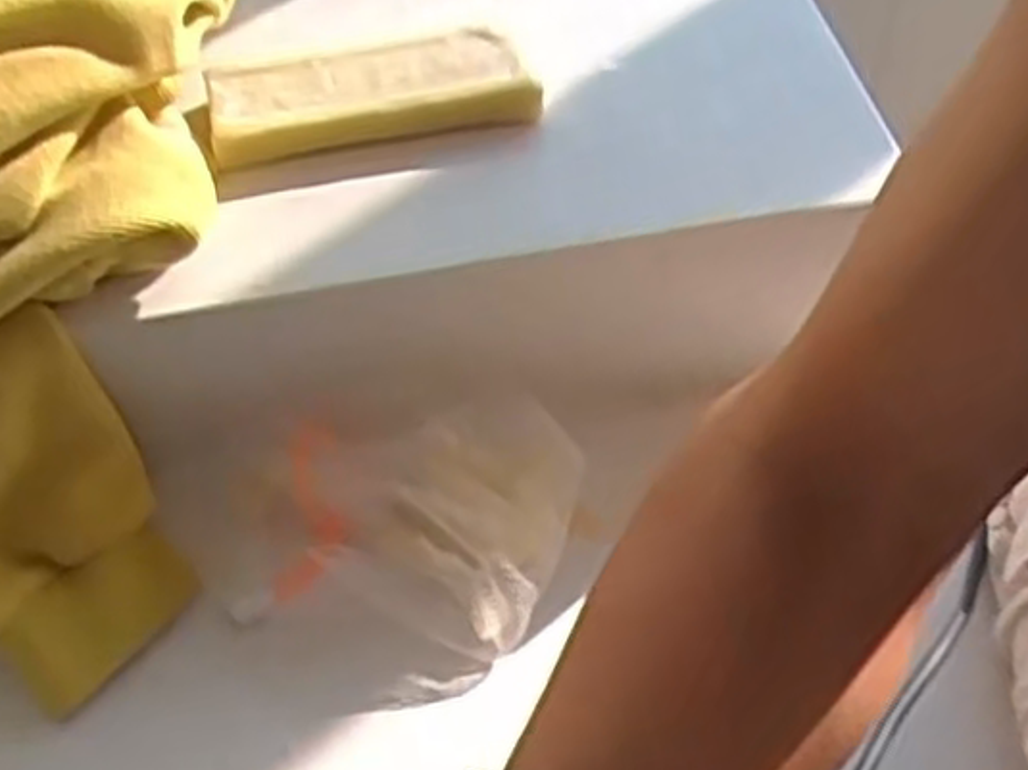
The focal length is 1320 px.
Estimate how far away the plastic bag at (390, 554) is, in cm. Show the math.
Edge pixels: (272, 488), (581, 488)
Physical size ≈ 11.6 cm
Size in pixels = 581 - 272 = 309 px
Depth = focal length * physical size / size in pixels = 1320 * 11.6 / 309 = 49.6 cm
